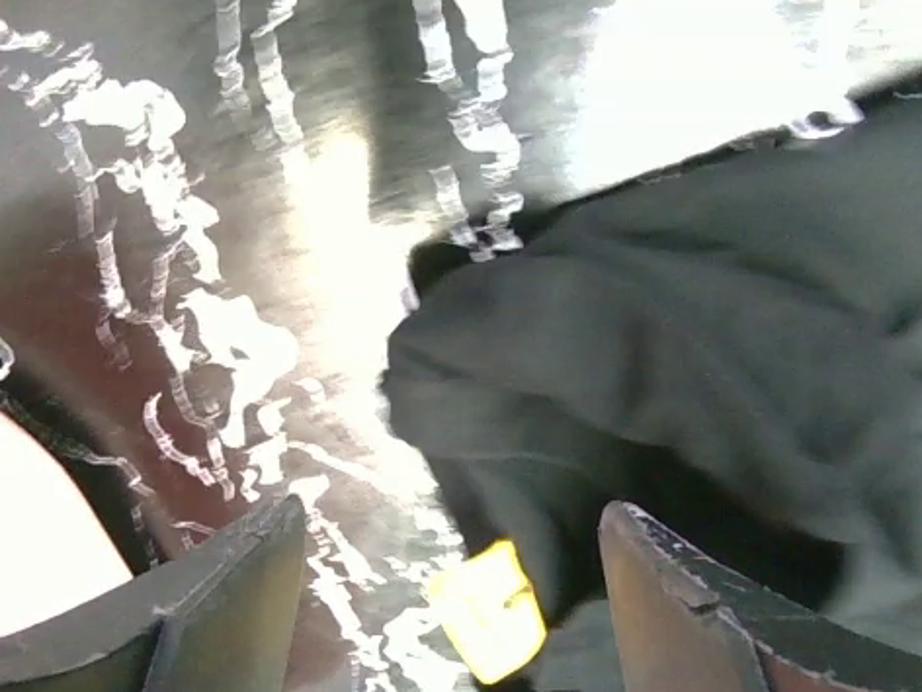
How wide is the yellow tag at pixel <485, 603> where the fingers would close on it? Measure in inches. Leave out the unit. 1.3
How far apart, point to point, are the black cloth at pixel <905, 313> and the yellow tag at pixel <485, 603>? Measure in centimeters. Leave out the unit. 17.2
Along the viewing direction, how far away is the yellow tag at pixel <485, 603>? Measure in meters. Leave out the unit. 0.267
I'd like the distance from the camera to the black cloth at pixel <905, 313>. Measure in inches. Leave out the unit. 9.9
